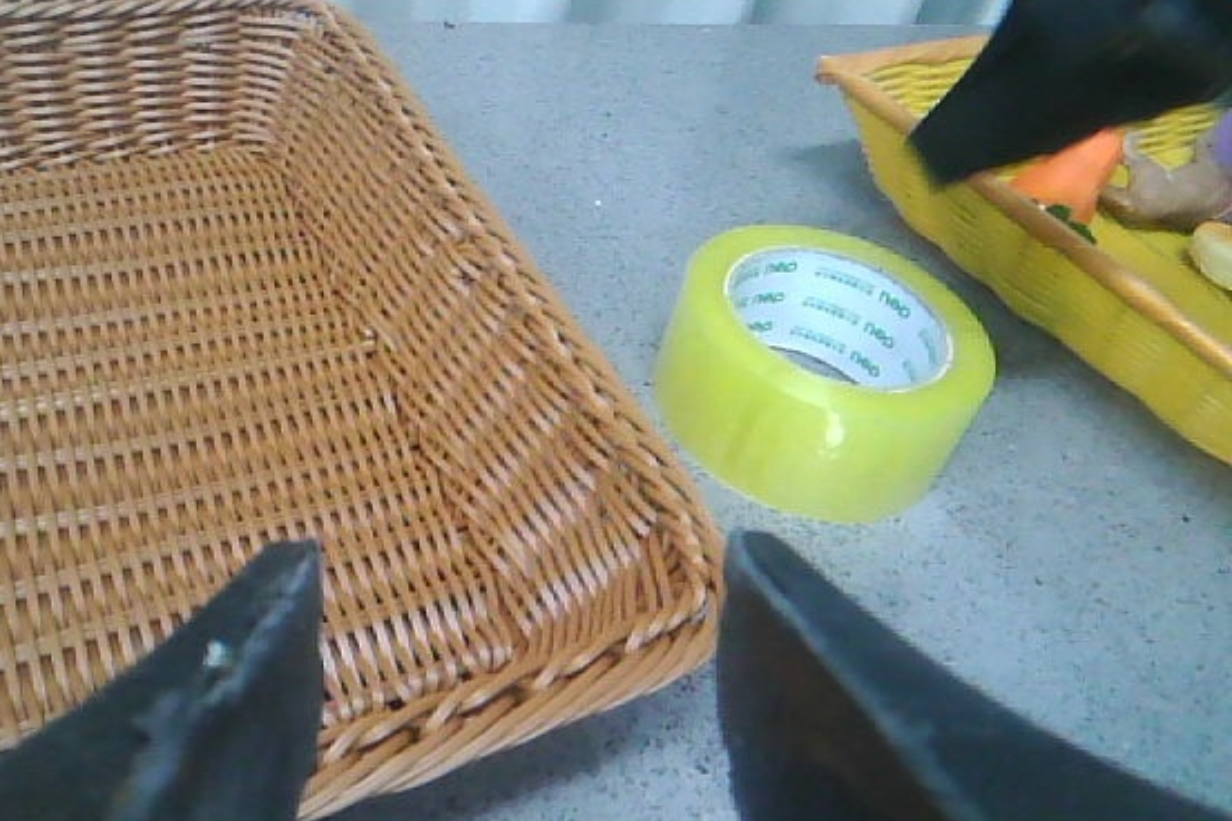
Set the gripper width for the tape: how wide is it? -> 10.0 centimetres
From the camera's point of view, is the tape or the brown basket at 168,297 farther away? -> the tape
